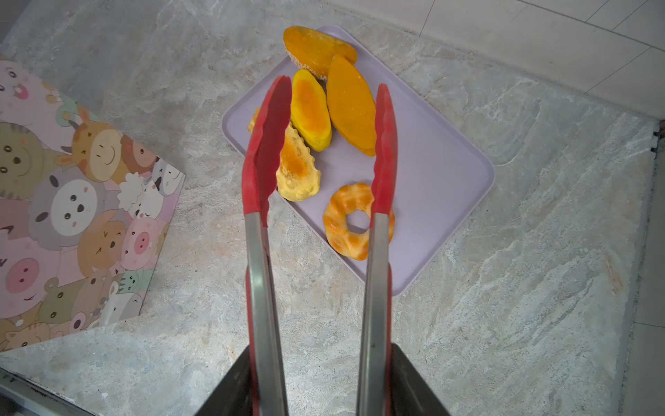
* **the spot at column 336, row 174 range from camera:** 14.5 inches
* **shallower of the spot at column 248, row 100 and the spot at column 264, row 382:** The spot at column 264, row 382
* **the spot at column 507, row 283 ↔ the spot at column 417, row 157 distance:** 8.6 inches
* **depth of the spot at column 395, row 109:** 15.3 inches
